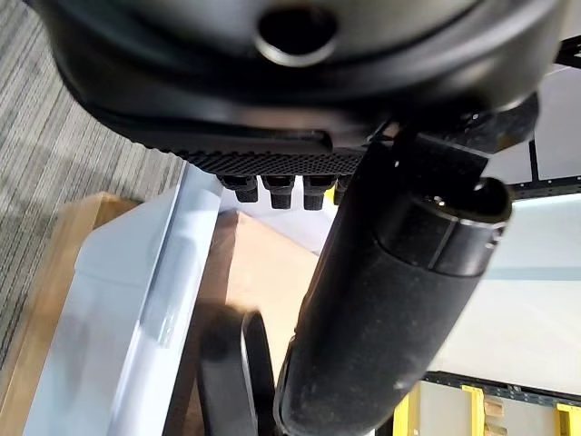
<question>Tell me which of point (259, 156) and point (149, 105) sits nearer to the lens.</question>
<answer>Point (149, 105)</answer>
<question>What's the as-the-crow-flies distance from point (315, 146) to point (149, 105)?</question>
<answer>34 mm</answer>
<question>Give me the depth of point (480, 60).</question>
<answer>44 mm</answer>
